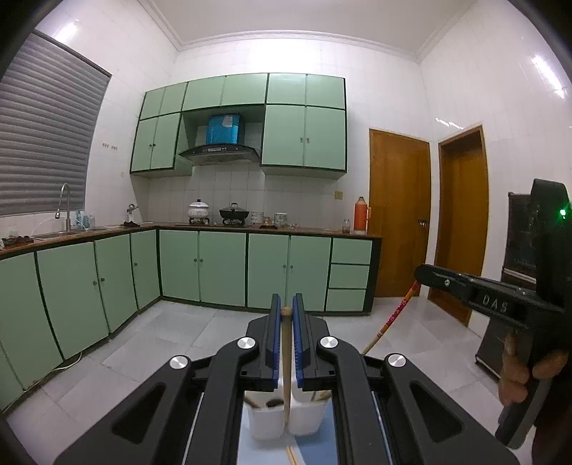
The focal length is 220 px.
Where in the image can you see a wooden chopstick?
(286, 358)

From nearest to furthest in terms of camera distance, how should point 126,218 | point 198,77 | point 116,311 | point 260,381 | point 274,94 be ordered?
1. point 260,381
2. point 116,311
3. point 274,94
4. point 126,218
5. point 198,77

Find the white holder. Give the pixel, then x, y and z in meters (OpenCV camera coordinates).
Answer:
[268,422], at (-0.032, 0.313, 0.289)

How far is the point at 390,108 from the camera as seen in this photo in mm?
2180

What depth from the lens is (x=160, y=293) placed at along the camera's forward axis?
198.7 centimetres

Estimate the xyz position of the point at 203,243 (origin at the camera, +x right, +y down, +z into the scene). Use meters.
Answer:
(-0.759, -0.003, 1.918)

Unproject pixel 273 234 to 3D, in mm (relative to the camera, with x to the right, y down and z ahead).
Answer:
(-108, -80, 1882)

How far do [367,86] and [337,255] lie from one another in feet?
7.33

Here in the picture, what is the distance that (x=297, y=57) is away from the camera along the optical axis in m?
2.11

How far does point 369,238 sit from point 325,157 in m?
0.82

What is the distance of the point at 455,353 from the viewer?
1.17m

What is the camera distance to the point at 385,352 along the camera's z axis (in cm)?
135.6

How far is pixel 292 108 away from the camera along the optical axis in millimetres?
1808

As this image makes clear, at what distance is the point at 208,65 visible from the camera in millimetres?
2141

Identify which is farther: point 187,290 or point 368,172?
point 368,172

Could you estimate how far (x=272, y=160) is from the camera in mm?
1891

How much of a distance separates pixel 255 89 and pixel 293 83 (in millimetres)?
386

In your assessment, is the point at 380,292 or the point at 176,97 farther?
the point at 380,292

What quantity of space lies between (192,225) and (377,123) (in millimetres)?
2404
